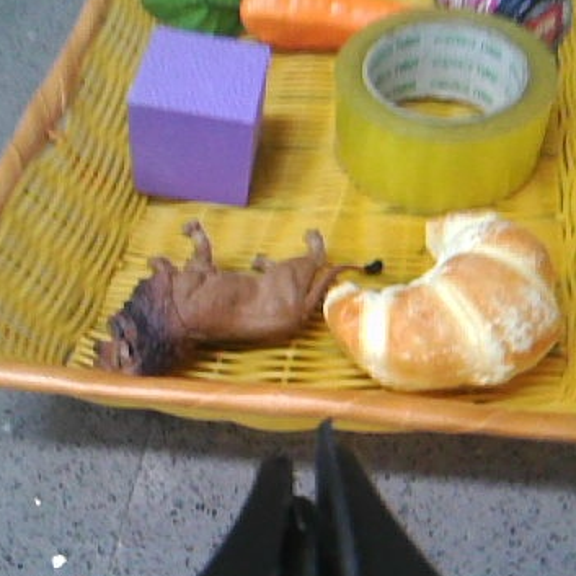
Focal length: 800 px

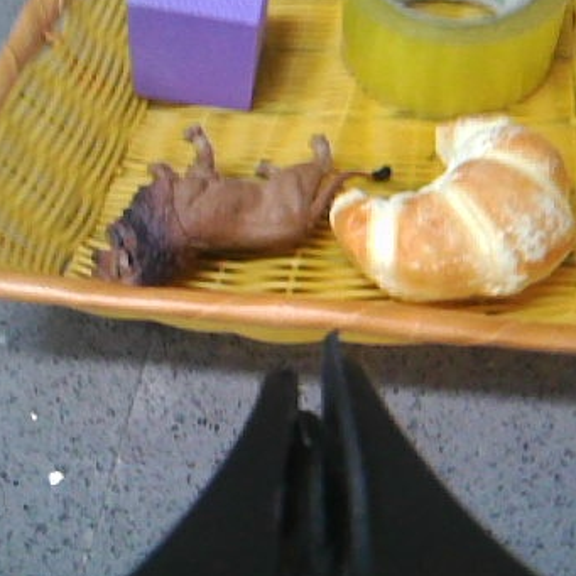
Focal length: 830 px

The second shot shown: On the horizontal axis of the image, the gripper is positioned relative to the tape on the left.
